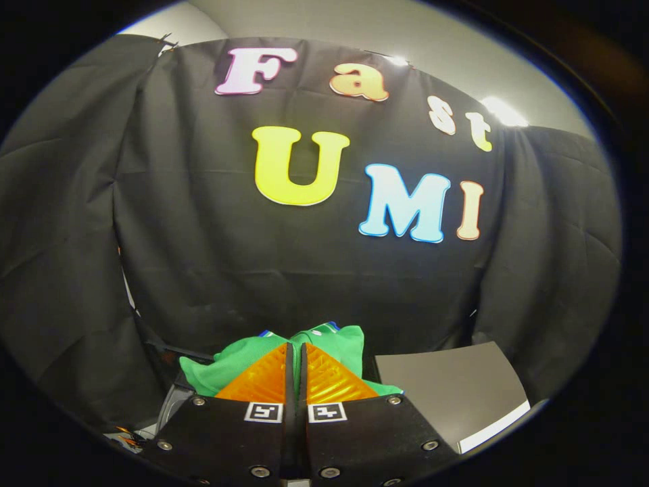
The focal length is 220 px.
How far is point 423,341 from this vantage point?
1035 millimetres

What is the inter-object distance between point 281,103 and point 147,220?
632 mm

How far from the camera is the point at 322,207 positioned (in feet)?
2.513

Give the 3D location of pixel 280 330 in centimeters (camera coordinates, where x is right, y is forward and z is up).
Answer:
(-17.9, 84.8, -41.7)

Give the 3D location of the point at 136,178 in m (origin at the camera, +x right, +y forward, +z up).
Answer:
(-0.566, 0.469, 0.244)

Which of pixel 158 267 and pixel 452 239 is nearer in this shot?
pixel 158 267

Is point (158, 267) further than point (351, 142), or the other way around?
point (351, 142)

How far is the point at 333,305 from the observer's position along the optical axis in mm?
865

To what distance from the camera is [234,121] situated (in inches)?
22.47

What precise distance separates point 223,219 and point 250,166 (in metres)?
0.218

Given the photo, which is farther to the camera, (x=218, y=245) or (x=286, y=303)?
(x=286, y=303)

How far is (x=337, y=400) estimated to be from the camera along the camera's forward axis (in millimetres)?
70

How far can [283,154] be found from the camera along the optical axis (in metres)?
0.672

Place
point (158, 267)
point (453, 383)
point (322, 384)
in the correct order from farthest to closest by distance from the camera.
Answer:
point (158, 267), point (453, 383), point (322, 384)

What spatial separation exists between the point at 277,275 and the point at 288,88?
79.6 cm

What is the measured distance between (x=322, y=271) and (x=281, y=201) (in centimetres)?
33.1

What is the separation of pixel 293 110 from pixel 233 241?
56.5 cm

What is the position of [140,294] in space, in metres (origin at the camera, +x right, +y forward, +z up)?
(-0.642, 0.562, -0.202)

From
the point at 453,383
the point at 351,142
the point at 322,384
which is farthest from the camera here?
the point at 351,142

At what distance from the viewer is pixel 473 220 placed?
853mm

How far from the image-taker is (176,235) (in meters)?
0.597

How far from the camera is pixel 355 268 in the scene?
841 mm

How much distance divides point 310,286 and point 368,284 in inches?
9.20
